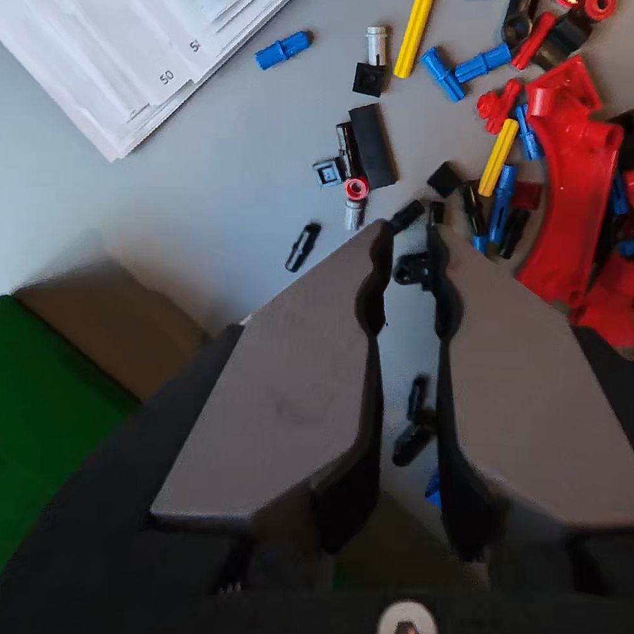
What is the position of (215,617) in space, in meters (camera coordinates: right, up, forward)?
(-0.009, -0.029, 0.057)

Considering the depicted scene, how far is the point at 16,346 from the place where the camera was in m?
0.196

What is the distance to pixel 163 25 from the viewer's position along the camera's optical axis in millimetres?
145

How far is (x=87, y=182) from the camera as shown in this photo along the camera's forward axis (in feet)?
0.601

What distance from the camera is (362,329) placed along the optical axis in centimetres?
9.6

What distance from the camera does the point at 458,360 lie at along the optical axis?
0.087 m

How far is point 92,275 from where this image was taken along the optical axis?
0.200 m

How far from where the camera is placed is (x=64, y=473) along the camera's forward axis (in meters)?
0.179

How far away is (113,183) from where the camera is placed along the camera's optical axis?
7.12 inches

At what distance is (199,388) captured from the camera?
0.089 m
